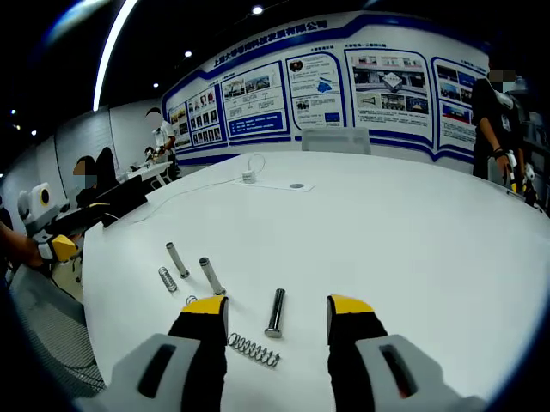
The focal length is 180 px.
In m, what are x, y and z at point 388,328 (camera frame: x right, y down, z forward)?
(0.113, 0.118, 0.132)

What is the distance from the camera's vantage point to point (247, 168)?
2.641 feet

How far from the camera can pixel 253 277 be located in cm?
22.9

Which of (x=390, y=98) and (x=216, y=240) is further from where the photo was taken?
(x=390, y=98)

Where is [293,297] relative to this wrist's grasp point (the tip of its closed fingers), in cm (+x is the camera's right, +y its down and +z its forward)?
(1.4, 3.7, 6.9)

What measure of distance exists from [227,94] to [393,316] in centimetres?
318.8

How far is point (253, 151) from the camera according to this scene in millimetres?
2697

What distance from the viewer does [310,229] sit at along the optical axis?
12.44 inches

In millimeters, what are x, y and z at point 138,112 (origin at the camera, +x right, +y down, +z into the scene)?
(-3577, -2598, 3069)

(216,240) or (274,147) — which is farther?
(274,147)

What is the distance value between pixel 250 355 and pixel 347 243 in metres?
0.210

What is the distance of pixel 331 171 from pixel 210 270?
557mm

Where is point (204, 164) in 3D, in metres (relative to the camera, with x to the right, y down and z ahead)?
(-1.530, -1.019, 3.493)

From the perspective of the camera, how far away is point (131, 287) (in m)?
0.210

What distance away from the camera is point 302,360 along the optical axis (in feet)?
0.405

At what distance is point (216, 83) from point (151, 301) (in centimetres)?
332.4

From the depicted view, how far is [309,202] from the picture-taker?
1.365 ft

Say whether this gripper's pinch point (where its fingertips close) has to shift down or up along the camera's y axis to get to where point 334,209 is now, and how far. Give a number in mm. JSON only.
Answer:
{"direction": "up", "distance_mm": 70}

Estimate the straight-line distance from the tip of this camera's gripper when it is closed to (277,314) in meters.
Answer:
0.054

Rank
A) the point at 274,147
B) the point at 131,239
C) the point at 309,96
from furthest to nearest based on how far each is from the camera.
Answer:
the point at 274,147
the point at 309,96
the point at 131,239

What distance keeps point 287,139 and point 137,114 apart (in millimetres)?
4090

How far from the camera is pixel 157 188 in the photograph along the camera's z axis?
78.68 inches

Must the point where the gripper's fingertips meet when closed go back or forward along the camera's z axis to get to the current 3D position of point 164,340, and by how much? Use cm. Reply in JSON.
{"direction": "back", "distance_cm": 7.2}

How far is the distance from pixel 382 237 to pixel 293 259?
0.155m

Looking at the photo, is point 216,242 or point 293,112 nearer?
point 216,242

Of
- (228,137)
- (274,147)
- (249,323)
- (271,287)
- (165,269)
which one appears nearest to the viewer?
(249,323)

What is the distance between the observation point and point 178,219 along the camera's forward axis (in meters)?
0.418
